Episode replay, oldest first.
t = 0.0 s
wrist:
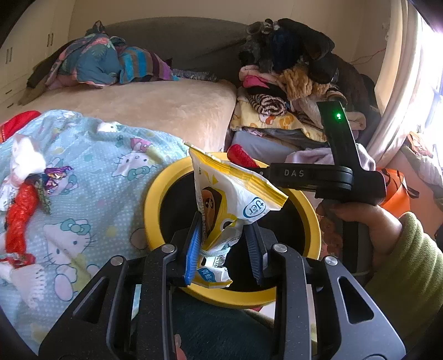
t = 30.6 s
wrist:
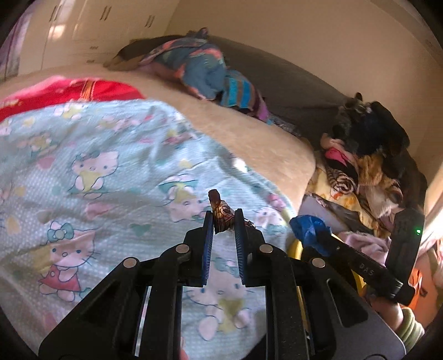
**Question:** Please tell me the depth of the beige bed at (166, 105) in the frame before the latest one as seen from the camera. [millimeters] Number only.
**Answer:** 590

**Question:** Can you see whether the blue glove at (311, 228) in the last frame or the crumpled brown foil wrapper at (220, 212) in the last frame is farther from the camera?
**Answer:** blue glove

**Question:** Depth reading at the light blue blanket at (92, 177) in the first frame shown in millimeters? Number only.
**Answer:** 233

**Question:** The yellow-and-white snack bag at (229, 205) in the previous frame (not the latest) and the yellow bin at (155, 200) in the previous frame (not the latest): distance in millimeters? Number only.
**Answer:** 156

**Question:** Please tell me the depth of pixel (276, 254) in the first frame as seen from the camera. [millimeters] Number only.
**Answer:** 71

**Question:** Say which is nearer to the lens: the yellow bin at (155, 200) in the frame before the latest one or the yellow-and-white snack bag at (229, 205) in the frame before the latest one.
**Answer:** yellow-and-white snack bag

